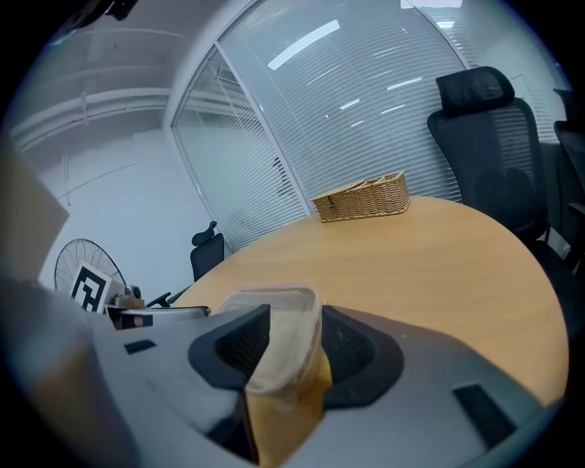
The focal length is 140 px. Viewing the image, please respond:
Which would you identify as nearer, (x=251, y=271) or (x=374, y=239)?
(x=374, y=239)

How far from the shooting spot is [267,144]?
2.547 feet

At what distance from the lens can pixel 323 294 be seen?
0.20m

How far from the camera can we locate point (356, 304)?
0.15 metres

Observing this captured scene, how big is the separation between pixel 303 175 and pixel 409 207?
0.60 metres

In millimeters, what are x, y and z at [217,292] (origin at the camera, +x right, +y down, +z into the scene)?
(-216, 162, 346)

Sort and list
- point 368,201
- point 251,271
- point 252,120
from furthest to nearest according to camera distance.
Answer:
point 252,120
point 251,271
point 368,201

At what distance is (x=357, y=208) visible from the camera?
1.306 ft

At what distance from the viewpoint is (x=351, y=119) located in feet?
1.71

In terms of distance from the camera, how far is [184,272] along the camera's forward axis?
49.31 inches

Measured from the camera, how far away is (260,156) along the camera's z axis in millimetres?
840

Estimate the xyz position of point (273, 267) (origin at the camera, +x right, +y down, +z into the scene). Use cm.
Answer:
(-5.4, 8.7, 37.1)

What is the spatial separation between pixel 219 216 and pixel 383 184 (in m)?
1.50

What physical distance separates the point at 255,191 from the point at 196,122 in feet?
3.38

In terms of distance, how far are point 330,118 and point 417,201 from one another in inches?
22.50

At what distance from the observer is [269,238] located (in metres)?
0.76

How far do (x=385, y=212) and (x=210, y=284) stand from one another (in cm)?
63.7

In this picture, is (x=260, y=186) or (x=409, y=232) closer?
(x=409, y=232)

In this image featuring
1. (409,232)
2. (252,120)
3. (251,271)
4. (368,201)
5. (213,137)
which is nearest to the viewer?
(409,232)

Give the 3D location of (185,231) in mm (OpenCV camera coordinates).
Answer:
(-1200, -44, 1302)

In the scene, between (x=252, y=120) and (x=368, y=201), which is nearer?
(x=368, y=201)

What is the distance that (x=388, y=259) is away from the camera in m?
0.20

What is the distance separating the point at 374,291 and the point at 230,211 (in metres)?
1.34
